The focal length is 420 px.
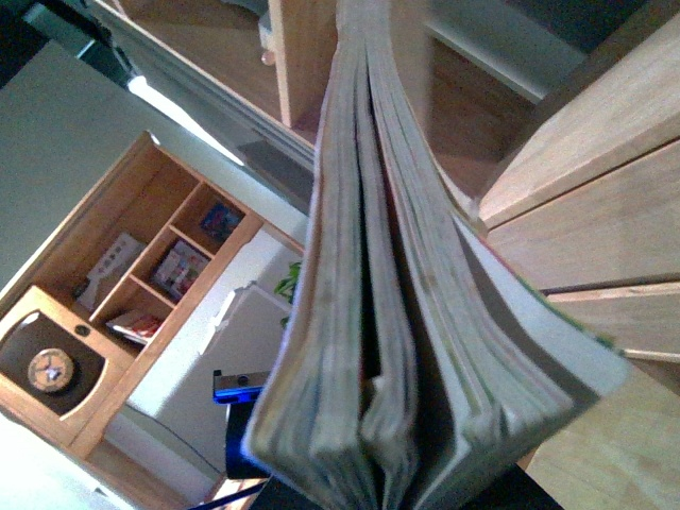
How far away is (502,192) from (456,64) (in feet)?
1.039

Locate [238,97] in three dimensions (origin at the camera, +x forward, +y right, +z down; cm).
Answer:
(69.8, -16.7, -26.9)

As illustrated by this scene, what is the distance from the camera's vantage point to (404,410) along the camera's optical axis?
0.204 feet

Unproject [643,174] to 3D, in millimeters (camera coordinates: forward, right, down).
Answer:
(326, 237, -66)

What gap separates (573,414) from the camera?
6.0 centimetres

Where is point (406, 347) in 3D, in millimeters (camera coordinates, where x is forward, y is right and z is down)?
(66, 10, 14)

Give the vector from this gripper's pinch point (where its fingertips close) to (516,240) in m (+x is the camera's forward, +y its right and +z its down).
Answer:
(0.455, 0.226, -0.047)

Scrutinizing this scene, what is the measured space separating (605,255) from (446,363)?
1.597 feet

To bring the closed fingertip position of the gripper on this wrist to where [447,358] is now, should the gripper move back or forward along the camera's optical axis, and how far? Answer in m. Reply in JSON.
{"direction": "back", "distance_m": 0.039}

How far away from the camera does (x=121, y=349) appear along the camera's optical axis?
160.4cm

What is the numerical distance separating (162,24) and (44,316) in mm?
1355

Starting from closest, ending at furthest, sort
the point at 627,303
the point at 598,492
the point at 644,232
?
the point at 644,232, the point at 627,303, the point at 598,492

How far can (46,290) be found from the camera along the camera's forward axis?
164.8cm

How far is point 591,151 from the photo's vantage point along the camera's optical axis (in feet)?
1.160

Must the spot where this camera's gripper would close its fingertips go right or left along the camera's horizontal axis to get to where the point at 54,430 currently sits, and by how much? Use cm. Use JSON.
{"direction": "left", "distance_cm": 104.6}

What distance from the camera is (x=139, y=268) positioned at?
67.97 inches

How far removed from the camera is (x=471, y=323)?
63 mm

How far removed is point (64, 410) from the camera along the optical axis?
5.075ft

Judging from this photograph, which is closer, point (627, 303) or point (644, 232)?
point (644, 232)

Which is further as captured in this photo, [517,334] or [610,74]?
[610,74]

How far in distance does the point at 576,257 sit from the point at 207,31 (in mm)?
668

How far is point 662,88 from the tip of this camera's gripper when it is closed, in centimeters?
33.2

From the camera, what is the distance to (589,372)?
0.202 feet

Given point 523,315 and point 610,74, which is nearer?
point 523,315

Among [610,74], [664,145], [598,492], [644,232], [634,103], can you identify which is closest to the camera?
[664,145]

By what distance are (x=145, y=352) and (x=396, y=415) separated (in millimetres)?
1736
